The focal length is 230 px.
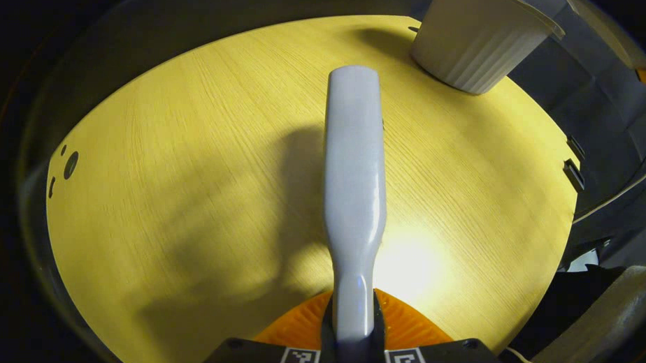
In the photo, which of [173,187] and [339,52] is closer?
[173,187]

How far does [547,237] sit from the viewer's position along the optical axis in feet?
0.570

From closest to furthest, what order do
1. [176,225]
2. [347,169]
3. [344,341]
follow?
[344,341], [347,169], [176,225]

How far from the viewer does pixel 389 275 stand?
15.5cm

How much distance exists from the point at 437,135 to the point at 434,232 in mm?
121

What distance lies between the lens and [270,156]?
0.612 feet

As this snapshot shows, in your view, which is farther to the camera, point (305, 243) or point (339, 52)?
point (339, 52)

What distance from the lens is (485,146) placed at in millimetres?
221

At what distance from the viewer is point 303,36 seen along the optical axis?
283mm

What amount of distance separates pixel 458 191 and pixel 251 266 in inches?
7.83

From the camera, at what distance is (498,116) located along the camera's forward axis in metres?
0.252

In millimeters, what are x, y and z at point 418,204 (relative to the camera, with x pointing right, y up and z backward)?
(81, -23, -182)

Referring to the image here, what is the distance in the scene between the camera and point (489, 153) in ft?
0.713

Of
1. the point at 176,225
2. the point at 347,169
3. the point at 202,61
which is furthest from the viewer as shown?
the point at 202,61

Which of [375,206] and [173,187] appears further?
[173,187]

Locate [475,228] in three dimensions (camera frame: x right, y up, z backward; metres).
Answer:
(0.144, -0.051, -0.176)

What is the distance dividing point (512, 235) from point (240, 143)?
0.295 metres

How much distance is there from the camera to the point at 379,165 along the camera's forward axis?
4.39 inches

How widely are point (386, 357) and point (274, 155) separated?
175mm

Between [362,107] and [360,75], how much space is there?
3.1 centimetres

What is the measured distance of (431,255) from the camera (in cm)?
16.3

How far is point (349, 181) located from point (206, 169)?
0.131 meters

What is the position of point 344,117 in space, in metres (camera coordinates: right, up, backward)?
(0.011, 0.040, -0.121)
